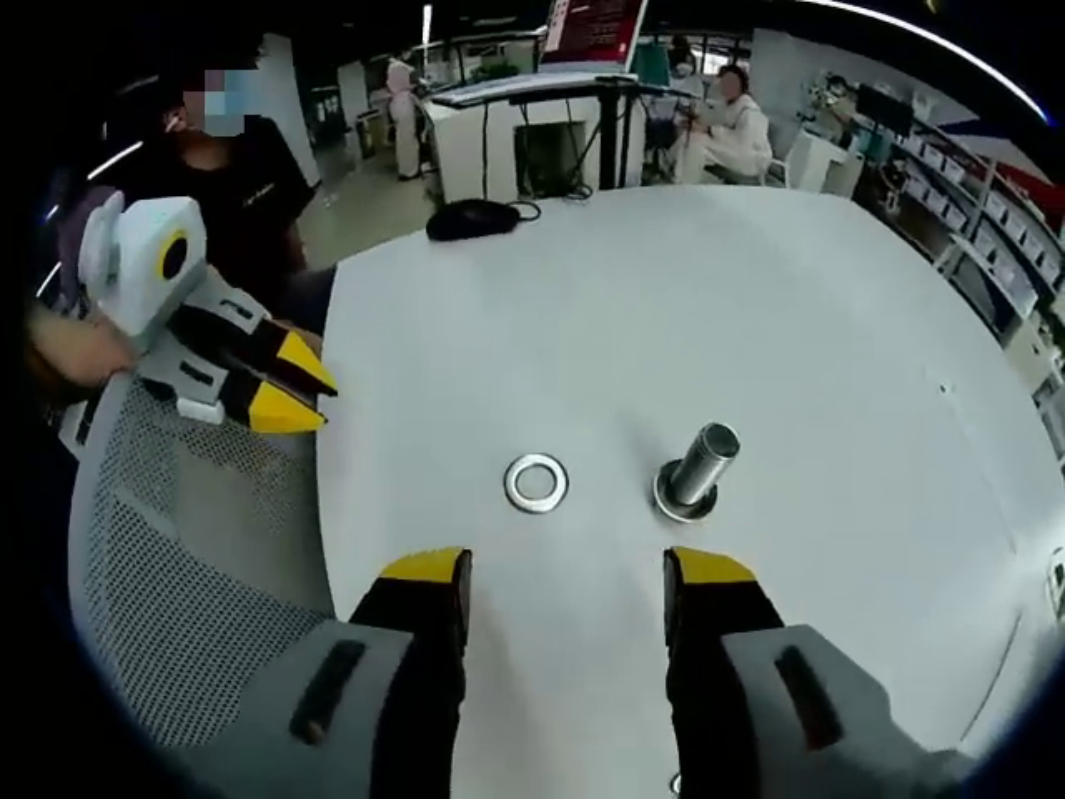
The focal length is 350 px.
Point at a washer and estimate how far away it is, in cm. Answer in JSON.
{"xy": [534, 506], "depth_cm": 18.6}
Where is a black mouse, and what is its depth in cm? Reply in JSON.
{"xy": [460, 220], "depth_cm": 35.4}
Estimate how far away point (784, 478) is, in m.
0.18
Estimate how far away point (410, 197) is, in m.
2.36
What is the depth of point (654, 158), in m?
1.91
